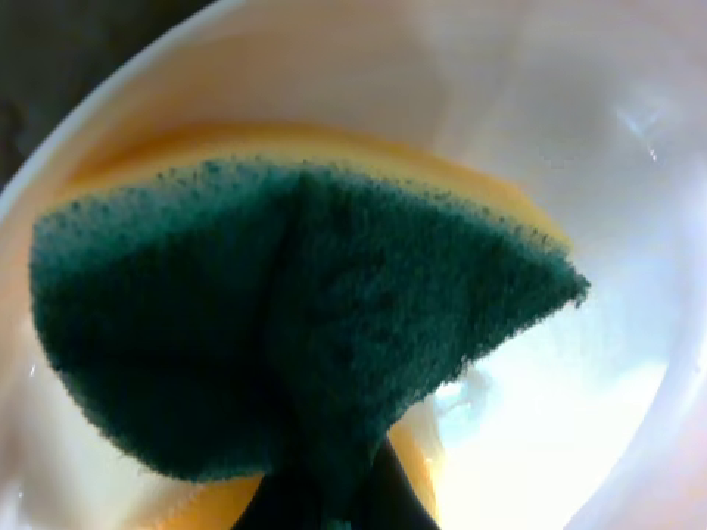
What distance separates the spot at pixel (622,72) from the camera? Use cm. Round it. 10 cm.
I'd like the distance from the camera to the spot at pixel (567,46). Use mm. 92 mm.
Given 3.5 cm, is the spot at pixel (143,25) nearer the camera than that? No.
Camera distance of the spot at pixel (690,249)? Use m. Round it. 0.12 m.
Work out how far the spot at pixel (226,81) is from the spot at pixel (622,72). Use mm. 78 mm.
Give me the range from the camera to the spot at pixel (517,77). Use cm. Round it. 9 cm.
